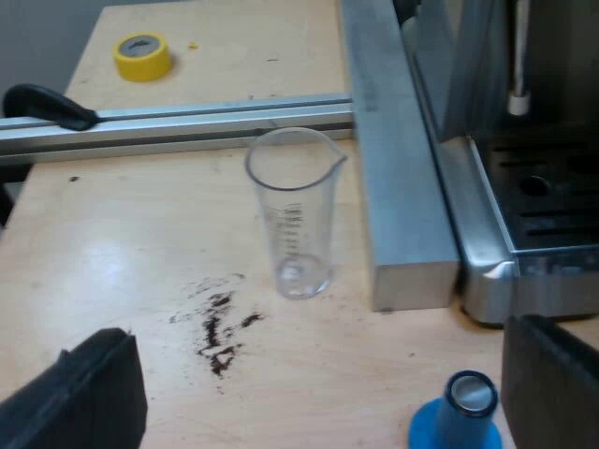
**Question:** How far does the wooden table at <104, 252> lie from the point of view of this shot? Reply in plain English.
**Answer:** From the viewpoint of this photo, the wooden table at <104, 252> is 440 millimetres away.

**Question:** Has the metal bar at <403, 197> got more than 200 millimetres of space between it and the camera?
**Answer:** yes

**Question:** Checking: how far is the spot at pixel <430, 380> from my camera right now? Reply in plain English.
**Answer:** The photo places the spot at pixel <430, 380> at a depth of 349 millimetres.

**Question:** Is it the blue tamper at <460, 419> or the spot at pixel <45, 71> that's closer to the camera? Reply in plain English.
**Answer:** Looking at the blue tamper at <460, 419> and the spot at pixel <45, 71>, the camera sits closer to the blue tamper at <460, 419>.

